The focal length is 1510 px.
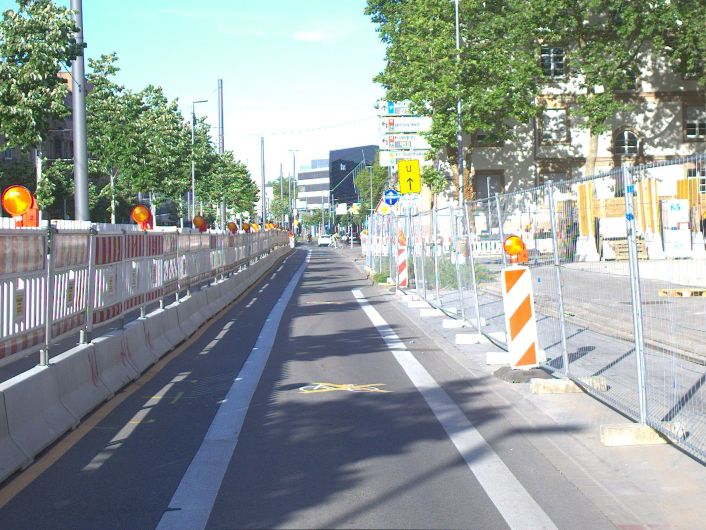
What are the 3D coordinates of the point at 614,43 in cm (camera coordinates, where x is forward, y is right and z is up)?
(6690, 1157, 969)

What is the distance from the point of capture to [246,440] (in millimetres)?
11282

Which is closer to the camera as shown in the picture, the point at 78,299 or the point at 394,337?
the point at 78,299

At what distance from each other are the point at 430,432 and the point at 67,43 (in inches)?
701

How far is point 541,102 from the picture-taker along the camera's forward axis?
67.5 m

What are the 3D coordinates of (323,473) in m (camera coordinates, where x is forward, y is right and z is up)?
(9.89, -0.19, -1.36)

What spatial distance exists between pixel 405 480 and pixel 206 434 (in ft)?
7.93

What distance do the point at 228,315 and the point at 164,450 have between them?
55.3ft

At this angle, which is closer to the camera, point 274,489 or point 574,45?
point 274,489

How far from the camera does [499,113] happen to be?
69504 mm

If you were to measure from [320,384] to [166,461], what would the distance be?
546cm

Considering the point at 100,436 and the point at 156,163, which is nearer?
the point at 100,436

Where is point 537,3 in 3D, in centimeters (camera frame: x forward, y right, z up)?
(7628, 929, 1309)

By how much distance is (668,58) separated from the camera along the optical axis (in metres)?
76.3

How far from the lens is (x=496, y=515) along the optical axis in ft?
27.7

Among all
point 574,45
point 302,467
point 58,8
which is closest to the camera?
point 302,467

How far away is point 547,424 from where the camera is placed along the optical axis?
41.0 feet

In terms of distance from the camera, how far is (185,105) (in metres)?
47.7

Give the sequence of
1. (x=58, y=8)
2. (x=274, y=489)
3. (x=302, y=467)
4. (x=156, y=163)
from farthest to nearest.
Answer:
1. (x=156, y=163)
2. (x=58, y=8)
3. (x=302, y=467)
4. (x=274, y=489)

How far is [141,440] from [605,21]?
67.9 meters

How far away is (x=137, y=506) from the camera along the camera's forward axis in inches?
342

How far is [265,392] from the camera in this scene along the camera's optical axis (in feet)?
48.3

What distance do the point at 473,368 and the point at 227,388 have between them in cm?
391
